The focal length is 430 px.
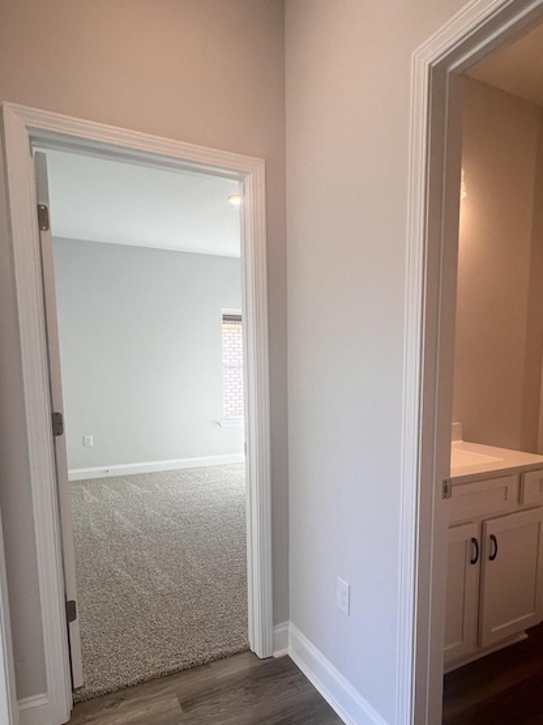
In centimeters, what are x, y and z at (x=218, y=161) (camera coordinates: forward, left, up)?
(185, 20, 76)

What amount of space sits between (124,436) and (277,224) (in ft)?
13.6

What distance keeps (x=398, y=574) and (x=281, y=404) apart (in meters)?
0.90

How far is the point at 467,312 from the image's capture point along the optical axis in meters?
2.38

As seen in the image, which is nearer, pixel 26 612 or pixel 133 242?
pixel 26 612

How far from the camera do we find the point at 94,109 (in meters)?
1.69

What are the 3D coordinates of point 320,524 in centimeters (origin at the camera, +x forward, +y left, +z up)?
(172, -20, -68)

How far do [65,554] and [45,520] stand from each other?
20 cm

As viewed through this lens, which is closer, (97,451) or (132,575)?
(132,575)

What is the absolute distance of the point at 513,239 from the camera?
256 cm

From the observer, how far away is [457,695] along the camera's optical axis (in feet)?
5.19

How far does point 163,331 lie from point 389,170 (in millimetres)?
4558

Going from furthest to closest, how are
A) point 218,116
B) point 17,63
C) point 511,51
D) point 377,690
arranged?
point 511,51 > point 218,116 > point 17,63 > point 377,690

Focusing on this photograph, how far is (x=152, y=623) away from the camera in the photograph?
2115 mm

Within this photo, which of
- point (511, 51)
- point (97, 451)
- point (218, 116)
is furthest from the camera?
point (97, 451)

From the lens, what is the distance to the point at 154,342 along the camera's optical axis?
18.3ft

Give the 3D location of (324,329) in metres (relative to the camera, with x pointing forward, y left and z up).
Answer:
(1.72, -0.21, 0.11)

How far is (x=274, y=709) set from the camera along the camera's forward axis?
154cm

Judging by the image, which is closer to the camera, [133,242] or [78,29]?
[78,29]

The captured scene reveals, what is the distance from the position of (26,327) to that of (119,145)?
2.40ft

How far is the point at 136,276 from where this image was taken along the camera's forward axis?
5451 millimetres

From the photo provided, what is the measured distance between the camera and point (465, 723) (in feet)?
4.71

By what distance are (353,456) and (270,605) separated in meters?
0.92
